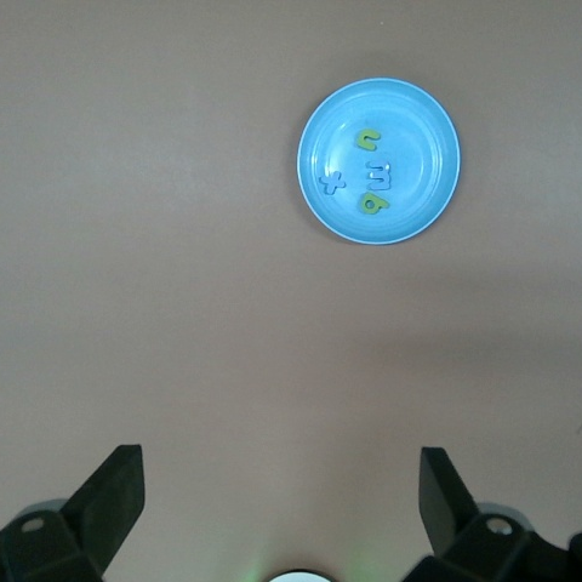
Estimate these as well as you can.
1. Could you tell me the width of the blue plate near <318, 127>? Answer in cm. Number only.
20.0
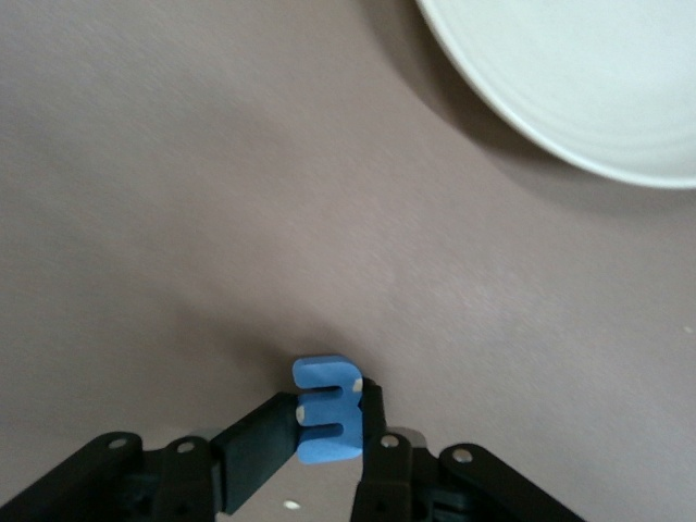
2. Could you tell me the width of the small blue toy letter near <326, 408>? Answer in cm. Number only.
2.2
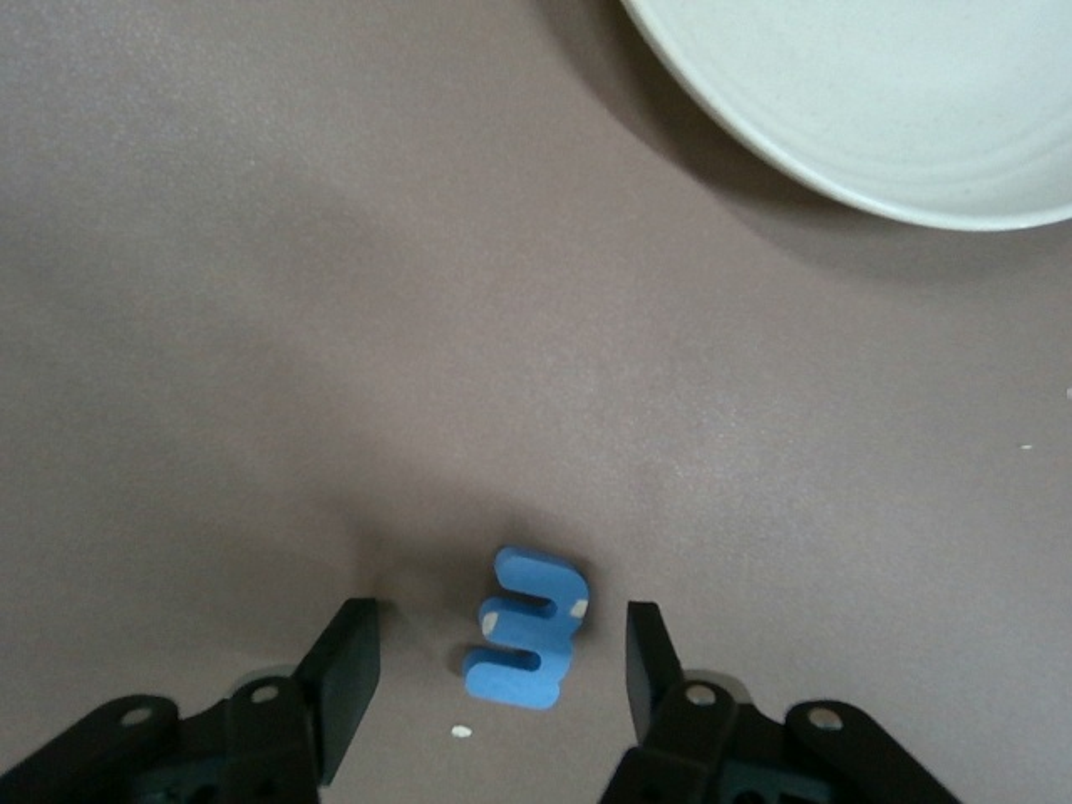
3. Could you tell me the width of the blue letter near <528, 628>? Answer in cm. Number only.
2.4
